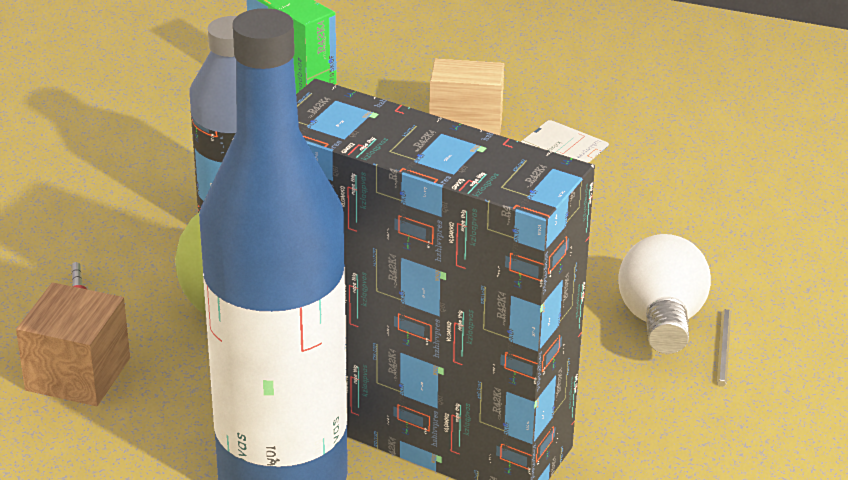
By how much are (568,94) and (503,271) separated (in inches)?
18.65

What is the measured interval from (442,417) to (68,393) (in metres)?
0.239

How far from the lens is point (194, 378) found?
117.2 cm

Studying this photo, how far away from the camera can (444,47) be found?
1501mm

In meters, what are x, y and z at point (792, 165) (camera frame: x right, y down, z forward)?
(0.268, -0.054, 1.372)

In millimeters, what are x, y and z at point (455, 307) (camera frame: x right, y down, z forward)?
(17, 37, 1027)

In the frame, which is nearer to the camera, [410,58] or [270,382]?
[270,382]

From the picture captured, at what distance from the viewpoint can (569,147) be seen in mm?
1386

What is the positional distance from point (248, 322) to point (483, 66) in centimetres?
44.6

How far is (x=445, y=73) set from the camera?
1.373 m

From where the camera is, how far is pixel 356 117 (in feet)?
3.406

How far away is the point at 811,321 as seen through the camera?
4.021ft

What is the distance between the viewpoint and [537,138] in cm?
139.5

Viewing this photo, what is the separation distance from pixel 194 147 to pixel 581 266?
0.336 metres

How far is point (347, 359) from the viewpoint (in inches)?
43.04

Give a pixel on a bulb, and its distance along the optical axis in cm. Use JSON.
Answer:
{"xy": [665, 287], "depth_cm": 117.8}

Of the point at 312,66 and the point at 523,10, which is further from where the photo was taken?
the point at 523,10

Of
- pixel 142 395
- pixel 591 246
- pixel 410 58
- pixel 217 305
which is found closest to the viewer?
pixel 217 305
